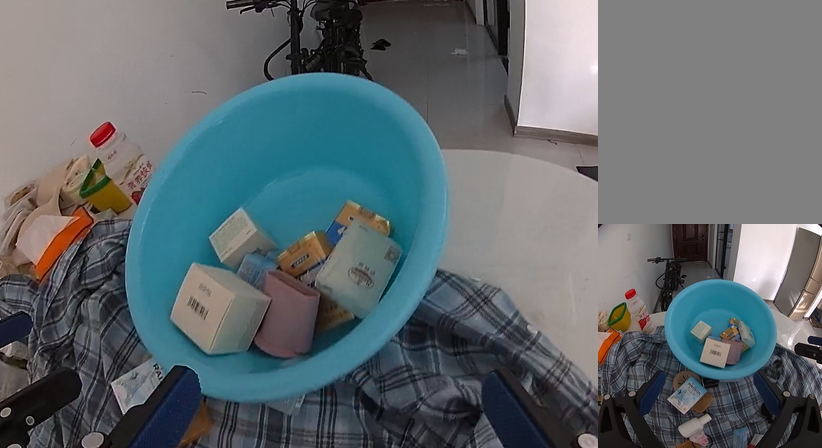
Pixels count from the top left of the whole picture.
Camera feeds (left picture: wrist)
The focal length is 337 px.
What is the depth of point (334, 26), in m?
1.375
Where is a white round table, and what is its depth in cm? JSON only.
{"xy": [587, 262], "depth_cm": 30.1}
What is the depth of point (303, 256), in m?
0.305
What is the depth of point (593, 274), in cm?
29.2
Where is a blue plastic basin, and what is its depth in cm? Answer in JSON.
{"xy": [286, 135], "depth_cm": 34.6}
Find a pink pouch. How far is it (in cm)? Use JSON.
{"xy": [289, 316], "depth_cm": 28.7}
